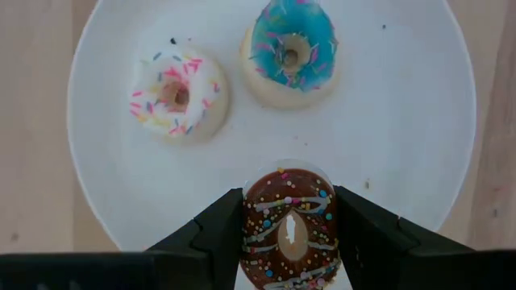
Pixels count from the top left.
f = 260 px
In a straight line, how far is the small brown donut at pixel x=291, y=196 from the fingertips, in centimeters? 2.3 cm
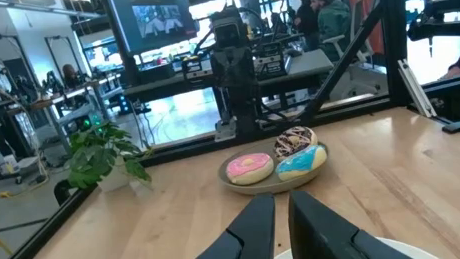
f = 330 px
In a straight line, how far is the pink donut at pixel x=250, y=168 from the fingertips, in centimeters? 41.8 cm
